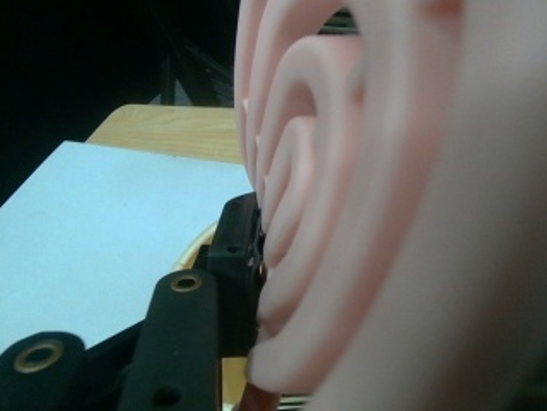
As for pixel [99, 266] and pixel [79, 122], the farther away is pixel [79, 122].
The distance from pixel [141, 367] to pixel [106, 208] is 333 mm.
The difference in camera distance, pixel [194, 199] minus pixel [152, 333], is 261 mm.
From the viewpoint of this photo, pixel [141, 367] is 61 mm away.
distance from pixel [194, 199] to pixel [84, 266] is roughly 111 mm
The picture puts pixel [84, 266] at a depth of 321 mm.
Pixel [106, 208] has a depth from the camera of 362 mm.
